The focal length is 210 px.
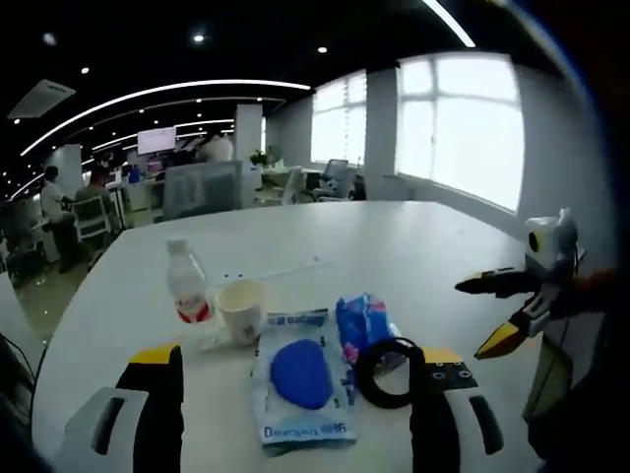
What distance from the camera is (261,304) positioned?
27.6 centimetres

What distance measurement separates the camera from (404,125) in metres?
2.171

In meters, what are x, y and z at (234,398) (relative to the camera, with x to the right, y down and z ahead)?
(-0.093, 0.195, 0.211)

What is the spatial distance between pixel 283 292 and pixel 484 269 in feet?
1.948

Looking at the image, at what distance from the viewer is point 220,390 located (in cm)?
21.8

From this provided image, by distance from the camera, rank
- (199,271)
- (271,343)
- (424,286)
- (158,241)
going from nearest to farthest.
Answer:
(199,271)
(271,343)
(424,286)
(158,241)

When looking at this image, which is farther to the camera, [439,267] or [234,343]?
[439,267]

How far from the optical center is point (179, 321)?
325 mm

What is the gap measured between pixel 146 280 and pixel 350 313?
504 millimetres

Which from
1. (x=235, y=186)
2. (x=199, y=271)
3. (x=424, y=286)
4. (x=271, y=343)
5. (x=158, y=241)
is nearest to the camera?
(x=199, y=271)

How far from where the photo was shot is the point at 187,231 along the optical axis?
70.8 cm

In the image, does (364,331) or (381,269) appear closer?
(364,331)

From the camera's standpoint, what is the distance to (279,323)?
1.064ft

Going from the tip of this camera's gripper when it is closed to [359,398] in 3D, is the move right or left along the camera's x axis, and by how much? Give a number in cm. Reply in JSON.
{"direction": "right", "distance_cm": 7.2}

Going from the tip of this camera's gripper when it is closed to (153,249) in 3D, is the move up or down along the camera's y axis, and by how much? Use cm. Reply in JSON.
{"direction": "up", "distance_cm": 4.8}

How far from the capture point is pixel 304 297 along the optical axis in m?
0.397

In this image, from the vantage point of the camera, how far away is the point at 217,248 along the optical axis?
577 millimetres

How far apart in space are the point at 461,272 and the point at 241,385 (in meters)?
0.567

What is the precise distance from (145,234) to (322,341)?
85.4 cm

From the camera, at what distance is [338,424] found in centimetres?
17.8

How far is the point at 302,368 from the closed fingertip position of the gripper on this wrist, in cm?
17.0

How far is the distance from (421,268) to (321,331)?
326 mm

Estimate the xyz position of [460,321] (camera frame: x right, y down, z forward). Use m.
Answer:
(0.299, 0.141, 0.305)

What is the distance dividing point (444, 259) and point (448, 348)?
1.072 feet

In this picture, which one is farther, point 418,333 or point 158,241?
point 158,241

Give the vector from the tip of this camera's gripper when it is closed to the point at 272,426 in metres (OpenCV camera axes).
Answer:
(-0.037, 0.157, 0.053)

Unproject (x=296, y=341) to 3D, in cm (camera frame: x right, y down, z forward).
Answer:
(-1.4, 13.9, 29.4)
